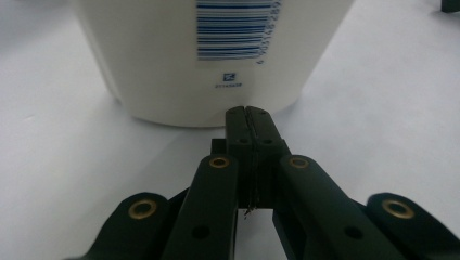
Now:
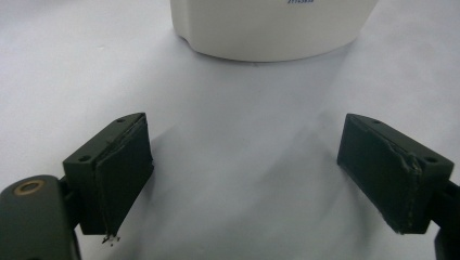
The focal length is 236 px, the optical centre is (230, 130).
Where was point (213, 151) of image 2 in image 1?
hidden
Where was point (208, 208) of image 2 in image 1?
out of view
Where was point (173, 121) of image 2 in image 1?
[116, 199]
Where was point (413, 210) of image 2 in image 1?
on the gripper
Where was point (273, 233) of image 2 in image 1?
out of view
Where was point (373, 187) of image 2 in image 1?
on the gripper
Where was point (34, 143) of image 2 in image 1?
out of view
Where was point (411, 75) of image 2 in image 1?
[347, 121]
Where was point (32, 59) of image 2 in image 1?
out of view
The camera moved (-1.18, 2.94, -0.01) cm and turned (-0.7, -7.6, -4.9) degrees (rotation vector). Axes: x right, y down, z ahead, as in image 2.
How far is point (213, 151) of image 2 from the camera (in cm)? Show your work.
In image 1: hidden, so can't triangulate
Depth by eye ≈ 10.5 cm
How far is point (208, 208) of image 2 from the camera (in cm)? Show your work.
In image 1: out of view, so can't triangulate
Depth by eye ≈ 9.4 cm
